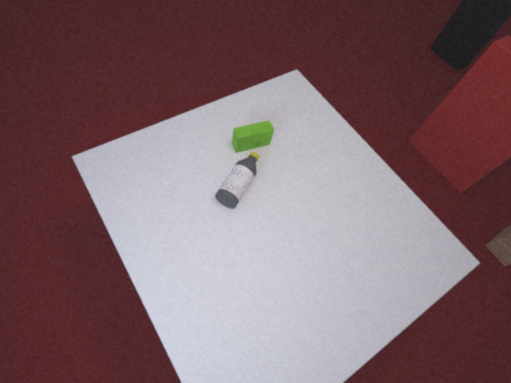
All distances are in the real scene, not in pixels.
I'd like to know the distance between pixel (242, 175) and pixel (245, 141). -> 132 mm
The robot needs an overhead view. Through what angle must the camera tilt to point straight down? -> 30°
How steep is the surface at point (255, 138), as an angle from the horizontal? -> 90°
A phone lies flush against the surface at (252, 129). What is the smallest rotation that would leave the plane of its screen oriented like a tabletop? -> 1°
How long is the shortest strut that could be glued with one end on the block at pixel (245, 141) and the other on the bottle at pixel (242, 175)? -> 34 mm
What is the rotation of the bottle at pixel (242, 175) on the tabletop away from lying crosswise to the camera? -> 63°
